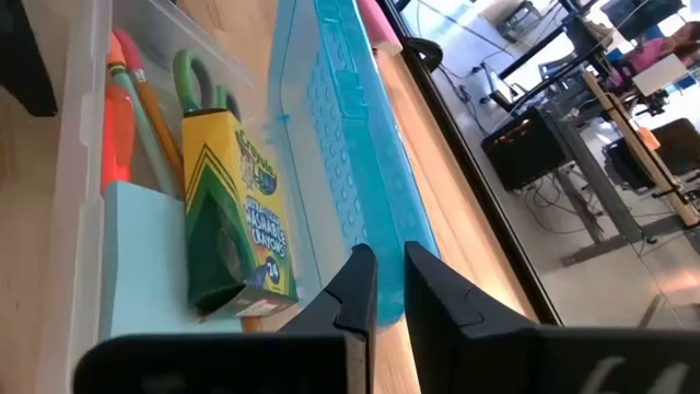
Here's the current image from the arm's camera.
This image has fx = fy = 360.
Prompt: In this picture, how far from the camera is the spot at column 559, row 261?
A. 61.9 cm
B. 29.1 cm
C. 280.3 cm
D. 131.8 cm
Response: C

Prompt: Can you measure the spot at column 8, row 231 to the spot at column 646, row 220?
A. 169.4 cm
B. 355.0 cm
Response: B

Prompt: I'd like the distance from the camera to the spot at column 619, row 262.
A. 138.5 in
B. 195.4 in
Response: A

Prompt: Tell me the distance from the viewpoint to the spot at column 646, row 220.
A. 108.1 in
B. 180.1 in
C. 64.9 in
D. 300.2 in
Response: A

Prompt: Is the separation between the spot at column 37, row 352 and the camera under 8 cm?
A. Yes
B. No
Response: B

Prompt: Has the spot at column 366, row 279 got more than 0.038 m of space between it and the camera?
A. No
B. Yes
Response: B

